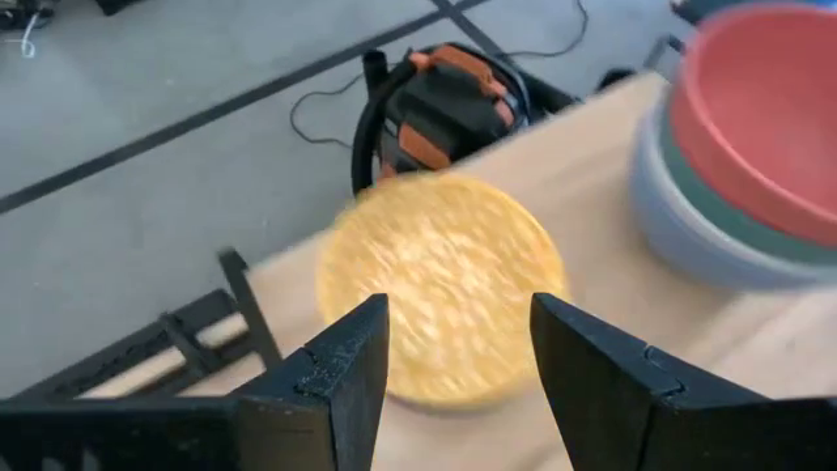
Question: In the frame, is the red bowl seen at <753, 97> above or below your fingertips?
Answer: above

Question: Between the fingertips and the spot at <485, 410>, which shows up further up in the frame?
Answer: the fingertips

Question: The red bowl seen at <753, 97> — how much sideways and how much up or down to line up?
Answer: 19.8 cm right, 5.0 cm up

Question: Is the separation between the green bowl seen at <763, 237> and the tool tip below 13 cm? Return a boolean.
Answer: false

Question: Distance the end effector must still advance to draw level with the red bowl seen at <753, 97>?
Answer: 18.3 cm

